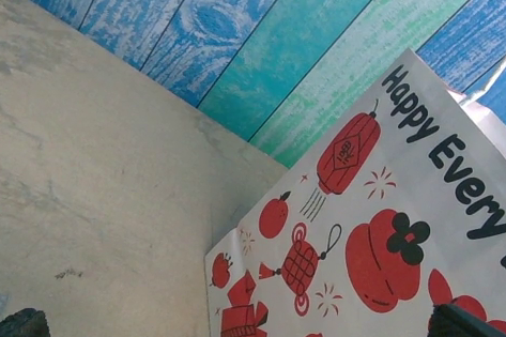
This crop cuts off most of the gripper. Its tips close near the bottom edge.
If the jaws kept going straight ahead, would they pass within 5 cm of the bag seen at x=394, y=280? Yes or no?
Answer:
No.
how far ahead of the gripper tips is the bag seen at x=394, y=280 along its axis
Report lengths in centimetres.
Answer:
10.8 cm.
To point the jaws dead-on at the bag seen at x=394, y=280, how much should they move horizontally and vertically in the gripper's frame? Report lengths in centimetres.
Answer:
8.5 cm to the right, 7.6 cm down.
